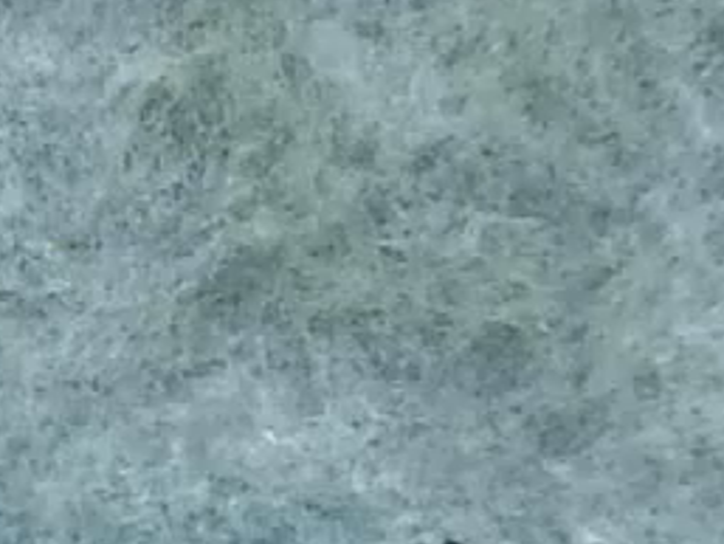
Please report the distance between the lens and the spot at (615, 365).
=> 0.136 m
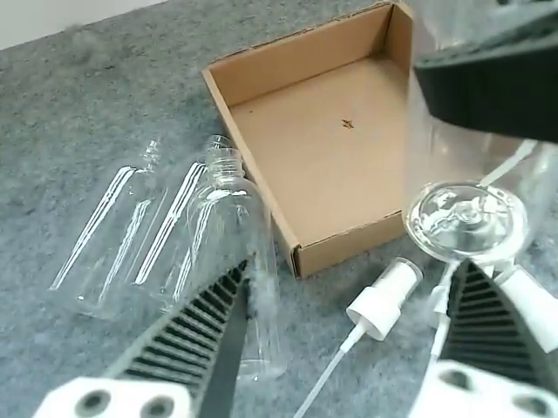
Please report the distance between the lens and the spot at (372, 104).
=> 0.290 m
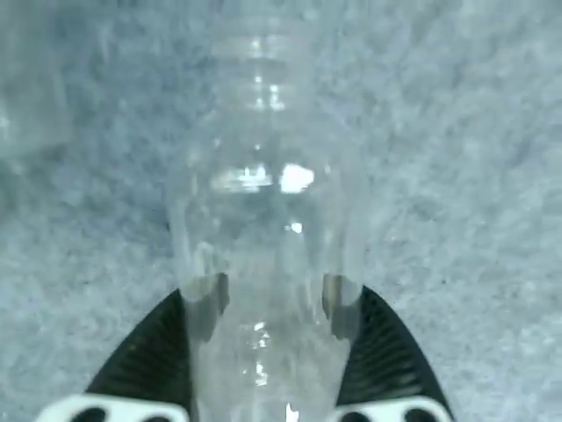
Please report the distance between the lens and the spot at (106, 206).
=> 0.127 m
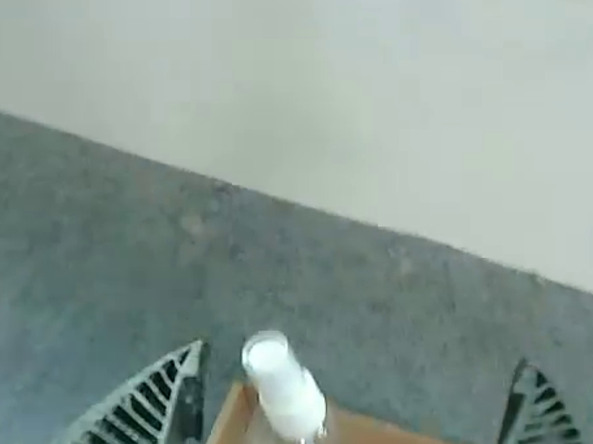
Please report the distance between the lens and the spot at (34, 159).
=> 0.468 m
